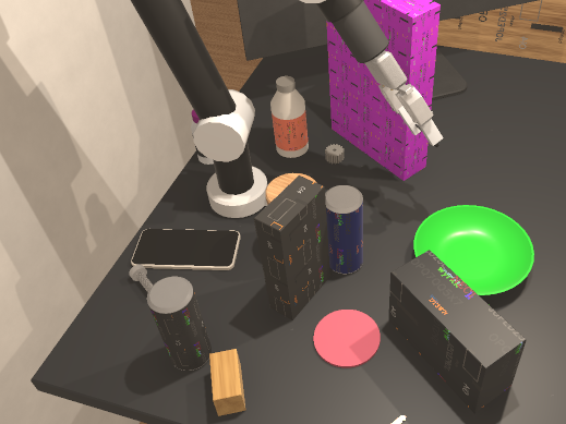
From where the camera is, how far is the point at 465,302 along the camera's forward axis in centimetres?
73.6

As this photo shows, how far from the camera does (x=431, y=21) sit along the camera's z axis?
33.67 inches

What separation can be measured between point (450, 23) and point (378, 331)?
1682 mm

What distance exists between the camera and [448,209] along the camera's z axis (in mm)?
945

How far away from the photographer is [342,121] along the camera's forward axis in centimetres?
110.6

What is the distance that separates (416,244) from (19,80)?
68.3cm

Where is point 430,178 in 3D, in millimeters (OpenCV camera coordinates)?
(245, -56, 1040)

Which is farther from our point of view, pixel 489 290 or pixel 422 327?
pixel 489 290

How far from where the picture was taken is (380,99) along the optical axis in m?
0.982

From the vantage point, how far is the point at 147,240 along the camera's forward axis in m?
0.990

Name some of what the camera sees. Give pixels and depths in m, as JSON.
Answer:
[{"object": "box", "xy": [360, 89], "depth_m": 1.014}, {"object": "coaster", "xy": [347, 338], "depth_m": 0.836}, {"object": "bottle", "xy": [289, 119], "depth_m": 1.047}, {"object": "bolt", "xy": [141, 276], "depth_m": 0.929}]

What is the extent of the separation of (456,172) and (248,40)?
41.9cm

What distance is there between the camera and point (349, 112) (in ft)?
3.526

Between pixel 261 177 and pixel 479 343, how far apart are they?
0.464 metres

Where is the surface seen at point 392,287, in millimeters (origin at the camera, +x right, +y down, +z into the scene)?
(138, 95, 795)

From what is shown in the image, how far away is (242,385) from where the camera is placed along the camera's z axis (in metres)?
0.802
